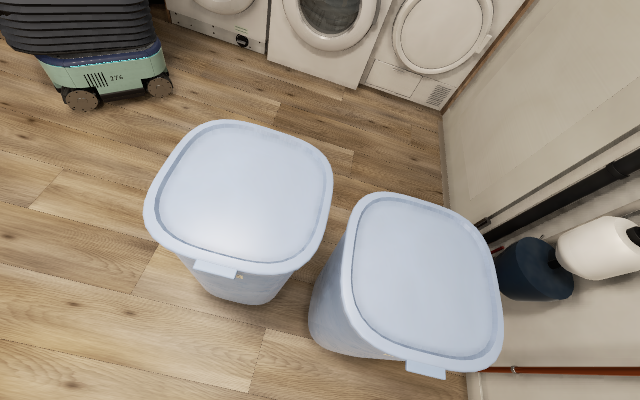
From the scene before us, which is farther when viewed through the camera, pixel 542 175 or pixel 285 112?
pixel 285 112

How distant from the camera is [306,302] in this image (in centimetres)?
104.1

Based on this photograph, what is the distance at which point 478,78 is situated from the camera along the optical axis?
5.071 feet

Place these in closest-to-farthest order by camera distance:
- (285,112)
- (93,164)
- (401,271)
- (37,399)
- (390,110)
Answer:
(401,271) < (37,399) < (93,164) < (285,112) < (390,110)

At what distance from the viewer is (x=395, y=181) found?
1.469 metres

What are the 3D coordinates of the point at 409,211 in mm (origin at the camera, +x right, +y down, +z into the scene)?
(226, 29, 690)

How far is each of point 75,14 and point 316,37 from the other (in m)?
1.042

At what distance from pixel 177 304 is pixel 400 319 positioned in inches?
30.33

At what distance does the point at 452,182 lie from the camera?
1.497 metres

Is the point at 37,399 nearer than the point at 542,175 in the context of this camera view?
Yes

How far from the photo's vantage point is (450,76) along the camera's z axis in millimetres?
1681

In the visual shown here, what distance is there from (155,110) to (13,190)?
61.3cm

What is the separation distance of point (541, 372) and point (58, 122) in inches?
77.60

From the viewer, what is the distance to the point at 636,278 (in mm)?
646

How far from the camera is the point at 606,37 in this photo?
2.856 ft

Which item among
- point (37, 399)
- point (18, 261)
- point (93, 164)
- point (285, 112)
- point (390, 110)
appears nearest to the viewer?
point (37, 399)

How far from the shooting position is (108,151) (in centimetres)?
116.7

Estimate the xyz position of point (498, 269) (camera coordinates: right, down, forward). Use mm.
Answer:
(536, 209, 820)

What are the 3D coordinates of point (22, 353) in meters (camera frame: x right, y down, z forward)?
(-0.855, 0.441, 0.785)

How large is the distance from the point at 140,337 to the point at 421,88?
1.924 metres

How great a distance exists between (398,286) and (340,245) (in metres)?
0.193

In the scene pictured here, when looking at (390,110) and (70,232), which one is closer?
(70,232)

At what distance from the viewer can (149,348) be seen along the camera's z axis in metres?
0.859
